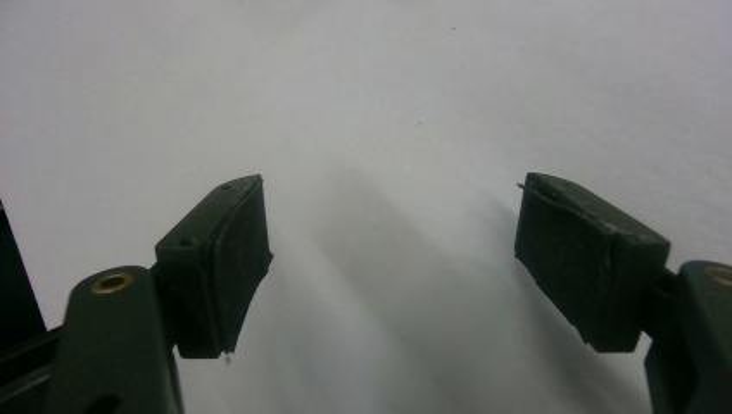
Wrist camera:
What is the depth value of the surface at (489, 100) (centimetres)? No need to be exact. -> 13 centimetres or so.
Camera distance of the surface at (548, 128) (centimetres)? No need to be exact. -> Around 12 centimetres.
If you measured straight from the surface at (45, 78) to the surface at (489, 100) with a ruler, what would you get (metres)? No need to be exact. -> About 0.22 metres apart.
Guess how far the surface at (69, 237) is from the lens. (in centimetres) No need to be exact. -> Roughly 15 centimetres from the viewpoint.
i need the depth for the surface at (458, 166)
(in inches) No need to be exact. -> Its depth is about 5 inches.
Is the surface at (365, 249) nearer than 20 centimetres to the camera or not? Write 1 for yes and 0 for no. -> 1
